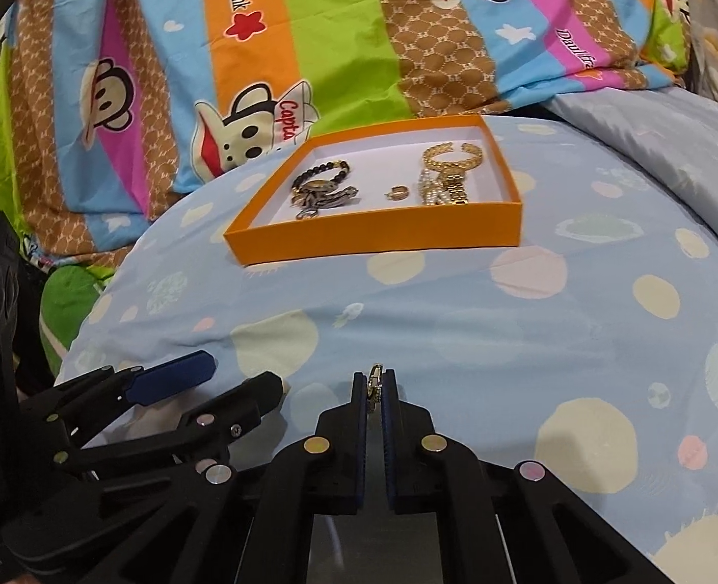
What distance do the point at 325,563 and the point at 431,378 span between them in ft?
0.302

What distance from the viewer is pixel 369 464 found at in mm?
112

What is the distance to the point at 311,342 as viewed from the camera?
0.543 feet

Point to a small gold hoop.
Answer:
(375, 378)

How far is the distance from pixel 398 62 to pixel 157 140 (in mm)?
463

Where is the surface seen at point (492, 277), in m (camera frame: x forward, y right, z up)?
(0.164, 0.074, 0.009)

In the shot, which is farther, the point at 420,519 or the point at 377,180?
the point at 377,180

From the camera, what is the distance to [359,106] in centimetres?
39.2

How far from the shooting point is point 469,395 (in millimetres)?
122

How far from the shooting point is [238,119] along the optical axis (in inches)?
15.93

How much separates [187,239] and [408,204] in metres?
0.243

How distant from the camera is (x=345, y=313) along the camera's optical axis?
17.3cm

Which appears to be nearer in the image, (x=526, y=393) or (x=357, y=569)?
(x=357, y=569)

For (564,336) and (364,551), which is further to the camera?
(564,336)

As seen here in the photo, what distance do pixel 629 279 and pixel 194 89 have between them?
0.573 metres

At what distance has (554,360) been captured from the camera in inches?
4.71

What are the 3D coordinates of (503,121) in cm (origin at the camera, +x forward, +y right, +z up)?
(34.6, 19.0, 23.1)

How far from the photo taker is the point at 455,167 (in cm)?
25.8

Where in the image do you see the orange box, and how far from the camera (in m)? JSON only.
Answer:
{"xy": [372, 240], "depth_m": 0.199}
